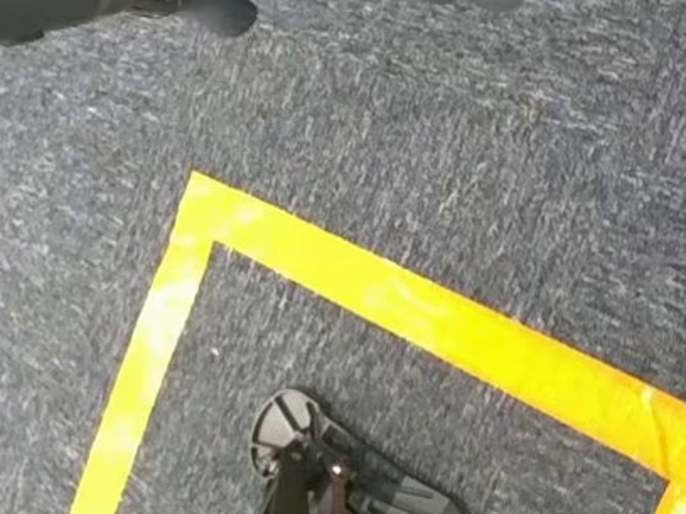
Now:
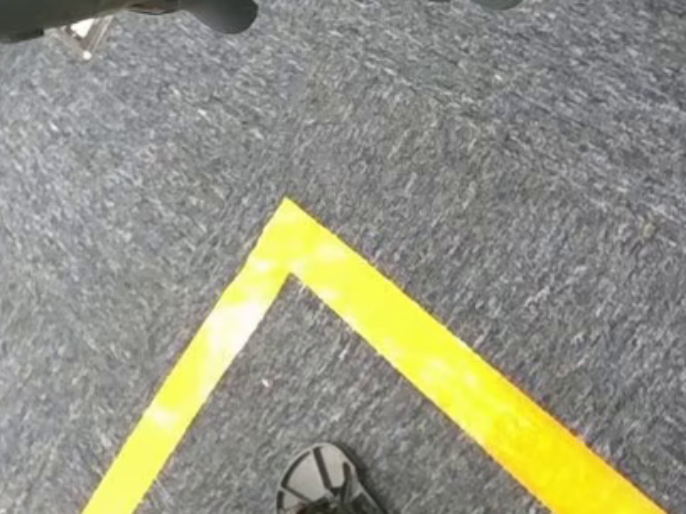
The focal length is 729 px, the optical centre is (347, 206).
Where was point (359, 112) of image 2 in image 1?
[245, 71]
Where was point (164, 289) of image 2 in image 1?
[94, 290]
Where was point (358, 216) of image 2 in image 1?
[266, 171]
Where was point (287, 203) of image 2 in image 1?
[196, 175]
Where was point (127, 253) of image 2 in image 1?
[48, 266]
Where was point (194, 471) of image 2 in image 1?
[166, 454]
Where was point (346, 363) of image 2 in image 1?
[287, 311]
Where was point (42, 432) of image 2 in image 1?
[4, 463]
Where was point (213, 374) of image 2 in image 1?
[162, 358]
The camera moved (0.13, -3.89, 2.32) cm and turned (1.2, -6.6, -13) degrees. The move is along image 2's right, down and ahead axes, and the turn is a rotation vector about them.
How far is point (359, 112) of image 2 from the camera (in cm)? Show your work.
Same point in image 1: (245, 71)
Lens distortion: small
Without the rotation = (245, 71) rotated by (-1.2, 6.6, 13) degrees = (360, 78)
Disparity in y = 78 - 112 = -34 px
Pixels from centre = 78 - 206 = -128 px
Depth = (focal length * move down - pixels from centre * move ahead) / disparity = (729 * (-3.89) - (-128) * 2.32) / (-34) = (-2835.81 - (-296.96)) / (-34) = -2538.85 / (-34) = 74.7 cm
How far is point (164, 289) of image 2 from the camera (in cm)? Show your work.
Same point in image 1: (94, 290)
Lens distortion: small
Without the rotation = (94, 290) rotated by (-1.2, 6.6, 13) degrees = (170, 254)
Disparity in y = 254 - 289 = -35 px
Pixels from centre = 254 - 206 = 48 px
Depth = (focal length * move down - pixels from centre * move ahead) / disparity = (729 * (-3.89) - 48 * 2.32) / (-35) = (-2835.81 - 111.36) / (-35) = -2947.17 / (-35) = 84.2 cm
